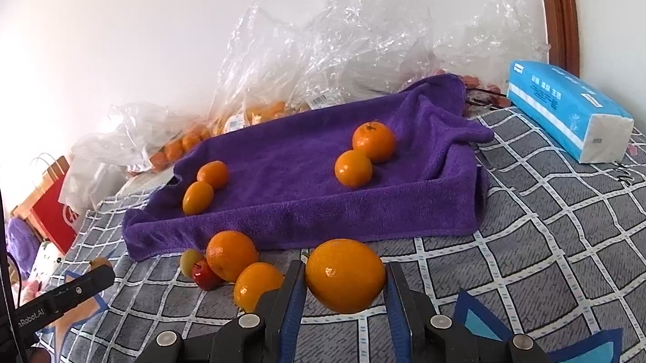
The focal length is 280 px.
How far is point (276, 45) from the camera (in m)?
0.405
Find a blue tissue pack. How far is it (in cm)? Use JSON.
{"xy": [533, 86], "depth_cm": 23.9}
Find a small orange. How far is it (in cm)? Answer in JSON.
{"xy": [343, 273], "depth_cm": 10.0}
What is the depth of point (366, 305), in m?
0.103
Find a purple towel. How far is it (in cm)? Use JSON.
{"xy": [433, 195], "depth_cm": 17.6}
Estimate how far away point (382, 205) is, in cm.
18.5
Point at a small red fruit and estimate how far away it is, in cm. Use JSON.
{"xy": [205, 279], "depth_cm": 18.7}
